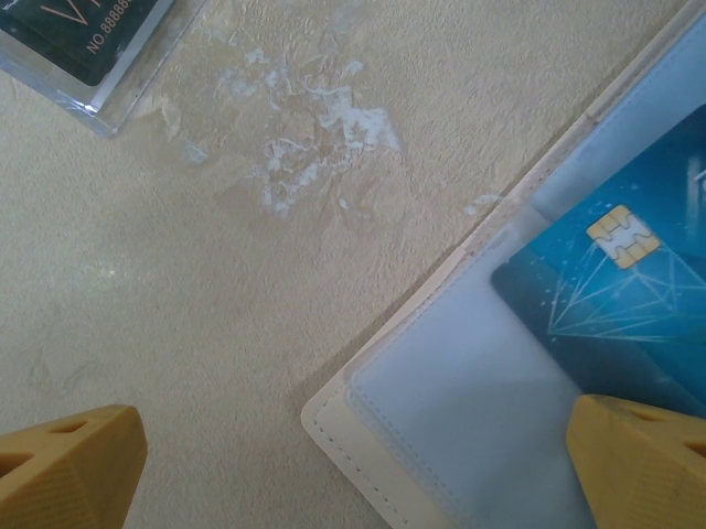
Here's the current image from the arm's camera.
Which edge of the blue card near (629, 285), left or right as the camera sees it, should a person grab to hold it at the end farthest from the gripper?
right
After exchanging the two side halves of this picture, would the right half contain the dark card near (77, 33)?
yes
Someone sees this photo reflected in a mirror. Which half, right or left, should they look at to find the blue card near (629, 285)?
left
